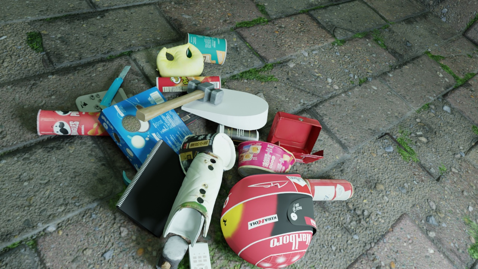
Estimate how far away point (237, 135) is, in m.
1.07
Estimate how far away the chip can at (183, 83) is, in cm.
117.5
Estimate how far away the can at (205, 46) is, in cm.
129.7
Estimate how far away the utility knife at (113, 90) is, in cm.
110.4
